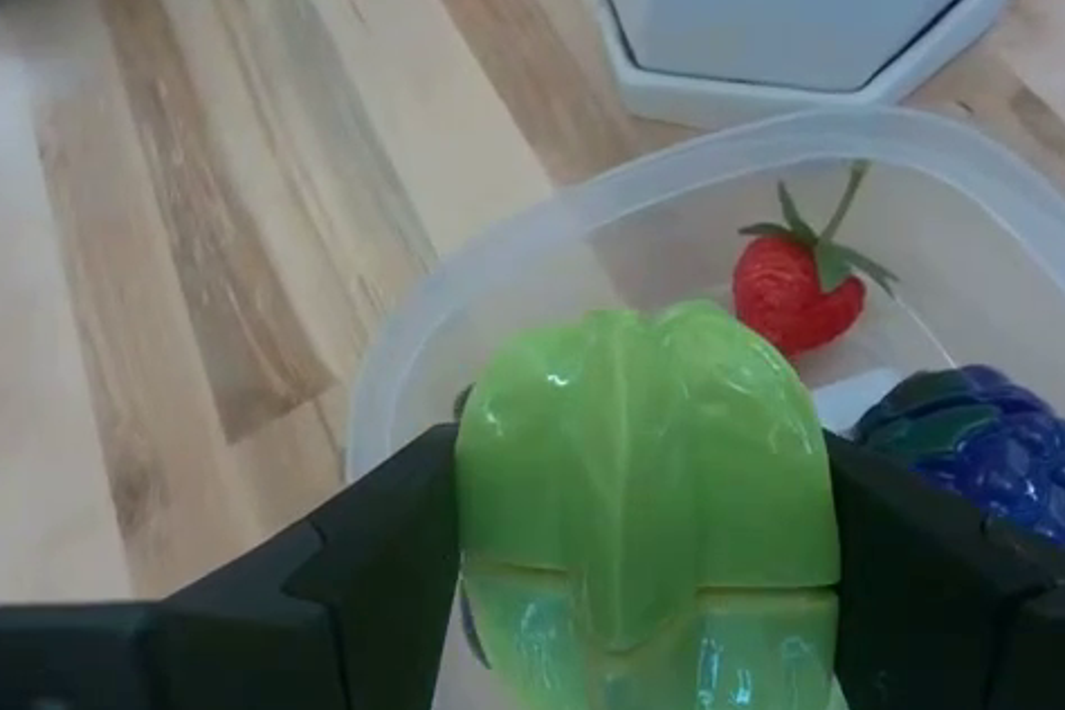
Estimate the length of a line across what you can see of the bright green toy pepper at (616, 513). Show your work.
Actual span: about 4.5 cm
Edges: (458, 515), (833, 511)
Span in the image = sqrt((833 - 458)^2 + (515 - 511)^2) = 375 px
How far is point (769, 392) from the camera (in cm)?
8.3
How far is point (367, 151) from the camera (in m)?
0.260
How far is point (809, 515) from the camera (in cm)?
8.2
